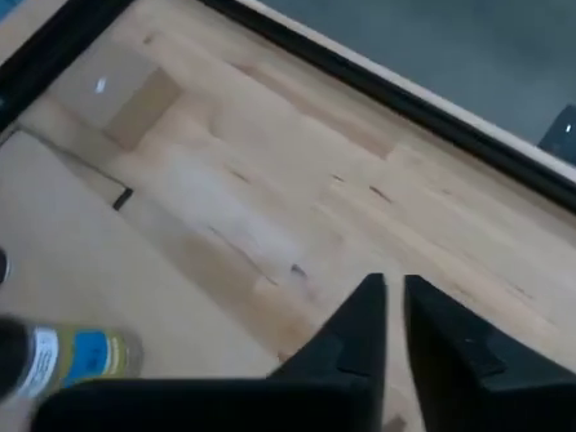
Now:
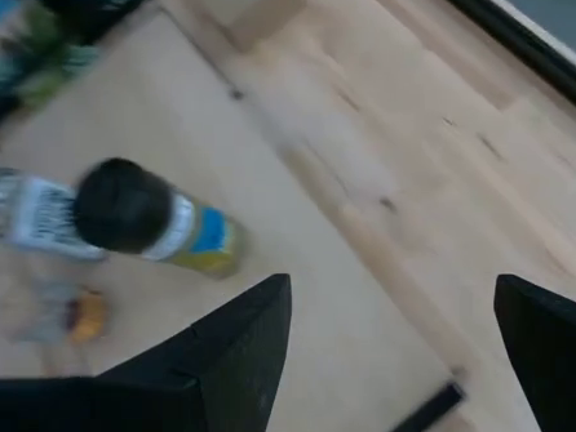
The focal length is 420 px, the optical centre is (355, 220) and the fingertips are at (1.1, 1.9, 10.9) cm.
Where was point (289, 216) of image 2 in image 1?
[181, 315]
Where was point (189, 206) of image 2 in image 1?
[49, 339]
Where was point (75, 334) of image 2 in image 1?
out of view
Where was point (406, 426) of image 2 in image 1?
out of view
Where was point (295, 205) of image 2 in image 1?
[185, 303]
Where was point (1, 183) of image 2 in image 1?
out of view
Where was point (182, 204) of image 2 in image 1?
[43, 339]
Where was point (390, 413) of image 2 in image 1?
out of view
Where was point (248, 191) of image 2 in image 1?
[135, 299]
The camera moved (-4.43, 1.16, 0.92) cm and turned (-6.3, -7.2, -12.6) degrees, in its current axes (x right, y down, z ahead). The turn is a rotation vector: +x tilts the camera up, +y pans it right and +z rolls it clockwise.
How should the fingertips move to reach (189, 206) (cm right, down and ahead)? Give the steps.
In image 1: (49, 339)
Lens distortion: small
Corrected for the turn = (49, 339) rotated by (6.3, 7.2, 12.6) degrees = (115, 226)
Shift in x = 115 - 189 = -74 px
Pixels from centre = 115 - 355 = -240 px
Depth = (focal length * move right - pixels from centre * move ahead) / shift = (420 * (-4.43) - (-240) * 0.92) / (-74) = (-1860.6 - (-220.8)) / (-74) = -1639.8 / (-74) = 22.2 cm
Right of the camera = (x - centre x) * depth / focal length = (189 - 355) * 22.2 / 420 = -8.8 cm
Down from the camera = (y - centre y) * depth / focal length = (206 - 220) * 22.2 / 420 = -0.7 cm
Offset = (right, down, depth) - fingertips = (-8.8, -0.7, 22.2) - (1.1, 1.9, 10.9) = (-9.9, -2.6, 11.3) cm
Would the fingertips close on that exact spot? no
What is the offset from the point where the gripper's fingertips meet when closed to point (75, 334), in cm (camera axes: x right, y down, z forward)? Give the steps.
In image 1: out of view, so can't triangulate
Depth by eye ≈ 27.7 cm
Right of the camera ≈ -18.7 cm
Down from the camera ≈ 7.7 cm
Offset = (right, down, depth) - fingertips = (-18.7, 7.7, 27.7) - (1.1, 1.9, 10.9) = (-19.8, 5.8, 16.8) cm
Would the fingertips close on that exact spot? no
